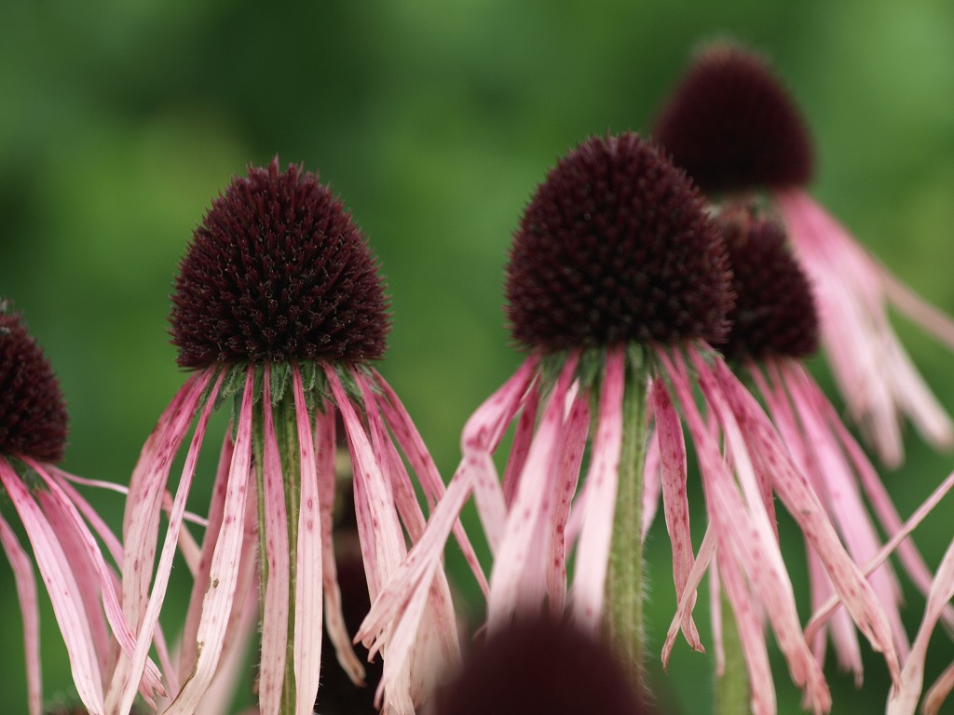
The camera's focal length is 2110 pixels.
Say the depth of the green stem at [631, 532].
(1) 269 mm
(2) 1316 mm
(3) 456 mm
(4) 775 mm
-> 1
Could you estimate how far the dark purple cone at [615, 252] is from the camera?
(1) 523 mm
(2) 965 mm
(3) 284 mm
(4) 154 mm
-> 3
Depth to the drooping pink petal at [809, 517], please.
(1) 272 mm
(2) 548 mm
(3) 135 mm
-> 1
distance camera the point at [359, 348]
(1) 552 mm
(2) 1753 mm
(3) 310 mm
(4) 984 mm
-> 3
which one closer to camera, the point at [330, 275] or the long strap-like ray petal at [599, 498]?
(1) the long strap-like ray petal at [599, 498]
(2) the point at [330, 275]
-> 1
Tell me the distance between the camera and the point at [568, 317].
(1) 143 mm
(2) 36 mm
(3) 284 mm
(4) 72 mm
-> 3
